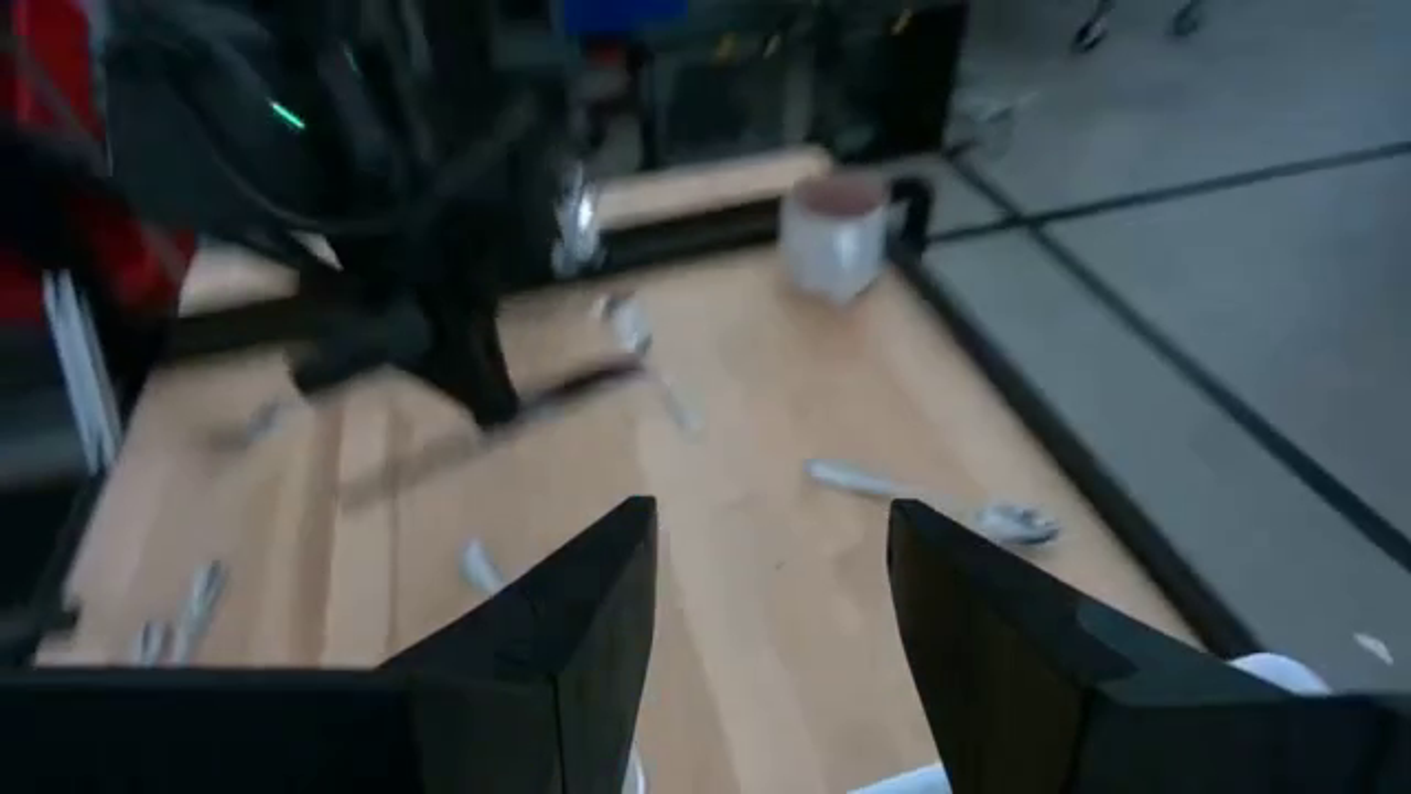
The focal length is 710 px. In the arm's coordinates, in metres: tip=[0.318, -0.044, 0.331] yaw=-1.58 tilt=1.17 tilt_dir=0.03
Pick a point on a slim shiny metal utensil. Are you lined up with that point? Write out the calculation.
Slim shiny metal utensil: pixel (1006, 521)
Going straight down, the gripper lands: below the image
Gap right in the image ≈ 0.166 m
Gap up in the image ≈ 0.232 m
Image right, in the arm's axes = (cos(yaw), sin(yaw)) = (cos(-1.58), sin(-1.58)) = (-0.009, -1.000)
Image up, in the arm's axes = (-sin(yaw), cos(yaw)) = (1.000, -0.009)
Move = gap right · image right + gap up · image up = 0.166 · (-0.009, -1.000) + 0.232 · (1.000, -0.009) = (0.231, -0.168) m
Goal = tip + move = (0.318, -0.044) + (0.231, -0.168) = (0.549, -0.212) m
Distance to move = √(0.231² + (-0.168)²) = 0.286 m
Lined up (within 0.02 m)? 0.286 ≥ 0.02, so no
